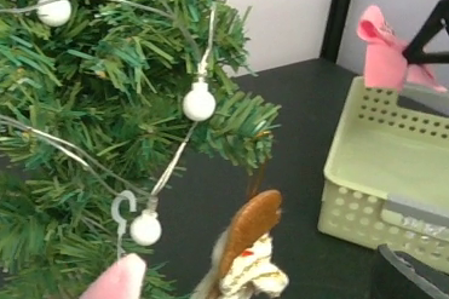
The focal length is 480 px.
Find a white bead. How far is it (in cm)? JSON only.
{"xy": [144, 229], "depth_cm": 23.5}
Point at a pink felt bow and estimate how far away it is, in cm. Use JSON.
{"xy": [386, 68], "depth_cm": 49.4}
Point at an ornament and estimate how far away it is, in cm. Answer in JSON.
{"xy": [52, 13], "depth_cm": 21.3}
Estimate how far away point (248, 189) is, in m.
0.598
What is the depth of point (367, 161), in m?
0.661
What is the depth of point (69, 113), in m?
0.212
